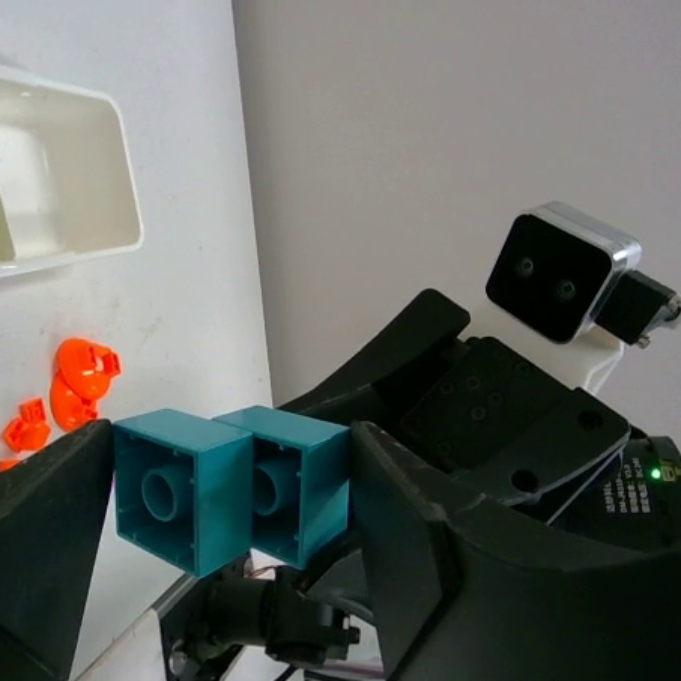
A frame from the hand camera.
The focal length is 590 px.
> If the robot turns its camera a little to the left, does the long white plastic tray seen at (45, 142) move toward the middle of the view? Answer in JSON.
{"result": "yes"}
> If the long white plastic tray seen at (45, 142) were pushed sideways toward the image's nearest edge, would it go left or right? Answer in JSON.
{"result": "left"}
